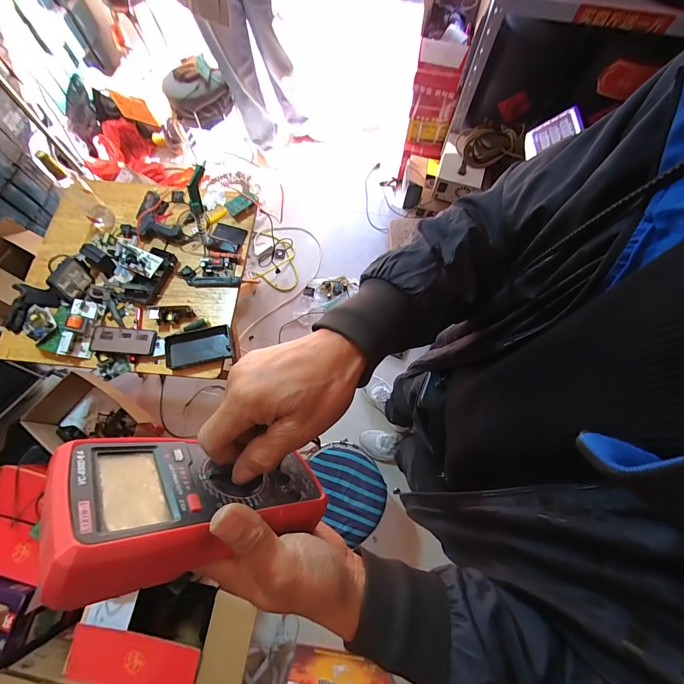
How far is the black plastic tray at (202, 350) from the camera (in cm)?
96.7
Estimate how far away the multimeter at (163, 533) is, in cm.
24.1
